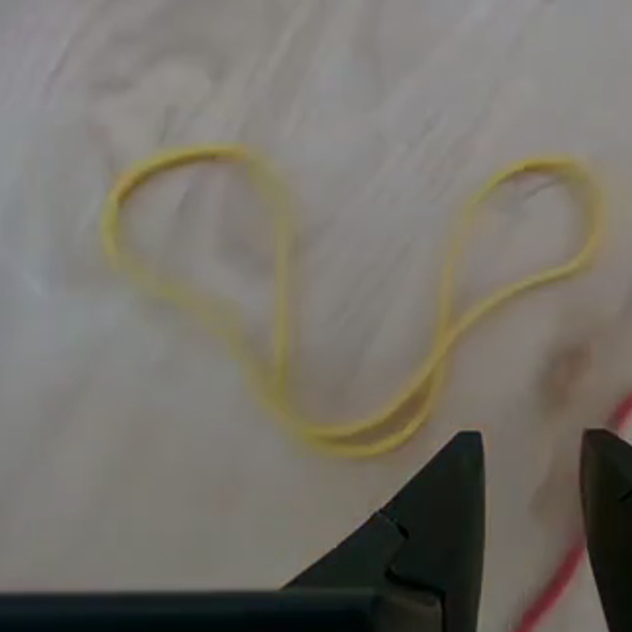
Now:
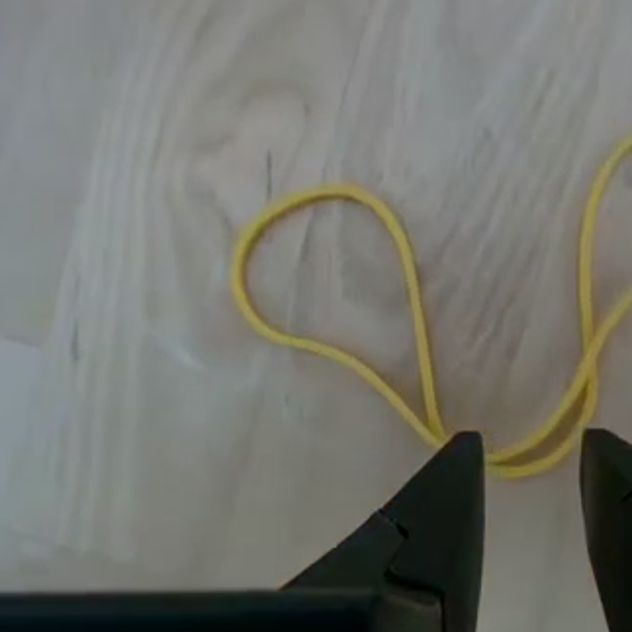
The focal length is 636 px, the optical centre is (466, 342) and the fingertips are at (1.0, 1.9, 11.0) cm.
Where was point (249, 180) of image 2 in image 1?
[144, 127]
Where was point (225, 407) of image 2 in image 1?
[70, 342]
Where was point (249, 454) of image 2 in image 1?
[84, 394]
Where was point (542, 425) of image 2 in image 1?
[383, 409]
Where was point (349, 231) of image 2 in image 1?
[233, 194]
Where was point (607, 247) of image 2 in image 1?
[471, 259]
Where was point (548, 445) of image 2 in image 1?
[387, 430]
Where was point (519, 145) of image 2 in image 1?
[408, 153]
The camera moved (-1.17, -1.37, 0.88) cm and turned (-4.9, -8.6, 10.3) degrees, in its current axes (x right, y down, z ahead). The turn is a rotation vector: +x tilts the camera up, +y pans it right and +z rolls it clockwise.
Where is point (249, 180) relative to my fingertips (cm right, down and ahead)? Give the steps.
In image 1: (144, 127)
Lens distortion: small
With the camera's turn undone = (144, 127) rotated by (4.9, 8.6, -10.3) degrees = (213, 133)
Disparity in y = 133 - 180 = -47 px
Pixels from centre = 133 - 342 = -209 px
Depth = (focal length × move down - pixels from centre × move ahead) / disparity = (636 × (-1.37) - (-209) × 0.88) / (-47) = (-871.32 - (-183.92)) / (-47) = -687.4 / (-47) = 14.6 cm
Right of the camera = (x - centre x) × depth / focal length = (249 - 466) × 14.6 / 636 = -5.0 cm
Down from the camera = (y - centre y) × depth / focal length = (180 - 342) × 14.6 / 636 = -3.7 cm
From the fingertips = (right, down, depth) - fingertips = (-5.0, -3.7, 14.6) - (1.0, 1.9, 11.0) = (-6.0, -5.6, 3.6) cm
If I closed now, would that point be between the fingertips? no
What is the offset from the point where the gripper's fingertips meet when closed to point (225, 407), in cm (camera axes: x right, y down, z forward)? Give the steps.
In image 1: (70, 342)
Lens distortion: small
With the camera's turn undone = (70, 342) rotated by (4.9, 8.6, -10.3) degrees = (193, 347)
Disparity in y = 347 - 407 = -60 px
Pixels from centre = 347 - 342 = 5 px
Depth = (focal length × move down - pixels from centre × move ahead) / disparity = (636 × (-1.37) - 5 × 0.88) / (-60) = (-871.32 - 4.4) / (-60) = -875.72 / (-60) = 14.6 cm
Right of the camera = (x - centre x) × depth / focal length = (225 - 466) × 14.6 / 636 = -5.5 cm
Down from the camera = (y - centre y) × depth / focal length = (407 - 342) × 14.6 / 636 = 1.5 cm
From the fingertips = (right, down, depth) - fingertips = (-5.5, 1.5, 14.6) - (1.0, 1.9, 11.0) = (-6.5, -0.4, 3.6) cm
If I closed now, would that point be between the fingertips? no
